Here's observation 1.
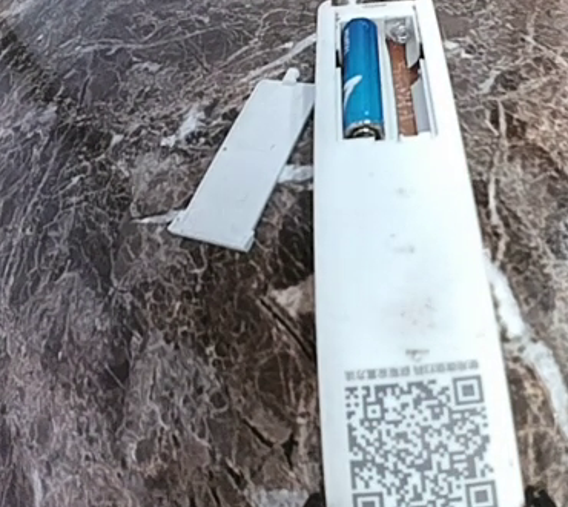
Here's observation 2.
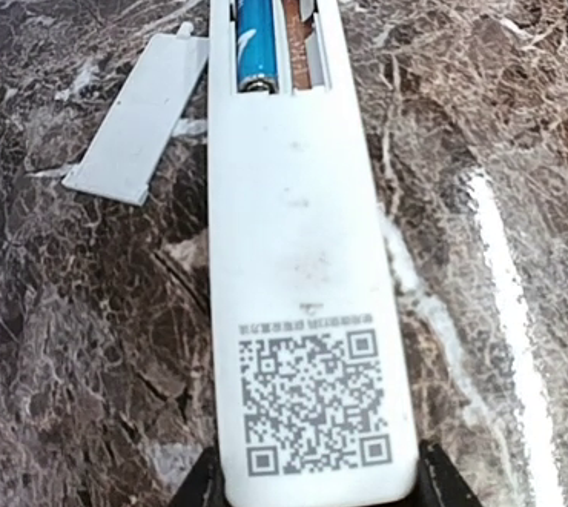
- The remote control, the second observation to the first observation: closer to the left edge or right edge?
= right edge
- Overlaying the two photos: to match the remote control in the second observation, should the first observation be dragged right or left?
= left
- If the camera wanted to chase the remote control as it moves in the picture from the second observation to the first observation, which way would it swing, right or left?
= right
